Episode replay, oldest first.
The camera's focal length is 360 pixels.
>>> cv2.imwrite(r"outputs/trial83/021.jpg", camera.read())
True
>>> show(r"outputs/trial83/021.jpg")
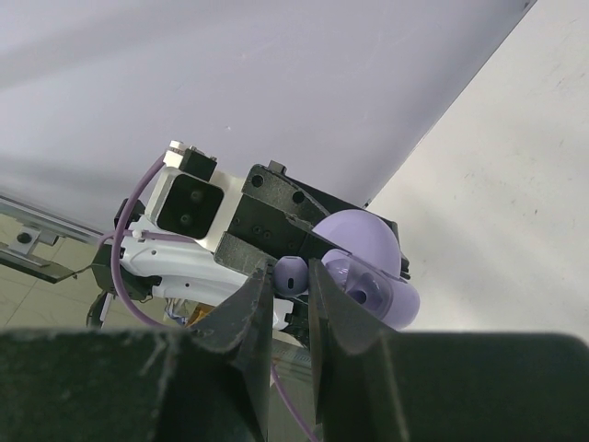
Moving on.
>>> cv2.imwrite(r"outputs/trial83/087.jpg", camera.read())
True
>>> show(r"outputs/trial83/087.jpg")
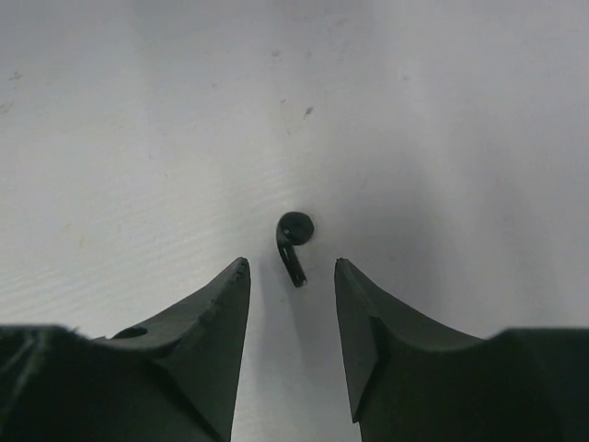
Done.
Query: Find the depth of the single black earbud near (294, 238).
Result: 159 mm.
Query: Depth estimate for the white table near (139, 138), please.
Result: 180 mm.
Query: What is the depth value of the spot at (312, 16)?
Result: 177 mm.
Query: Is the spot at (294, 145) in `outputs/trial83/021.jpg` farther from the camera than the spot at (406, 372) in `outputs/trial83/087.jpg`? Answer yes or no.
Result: Yes.
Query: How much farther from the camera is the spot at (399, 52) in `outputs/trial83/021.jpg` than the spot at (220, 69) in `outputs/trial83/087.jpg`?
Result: 482 mm.
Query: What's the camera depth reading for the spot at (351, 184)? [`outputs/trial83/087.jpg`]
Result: 163 mm.
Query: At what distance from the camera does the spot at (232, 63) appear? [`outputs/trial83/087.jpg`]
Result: 179 mm.
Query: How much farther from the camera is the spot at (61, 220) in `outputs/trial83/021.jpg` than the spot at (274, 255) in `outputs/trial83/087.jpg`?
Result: 469 mm.
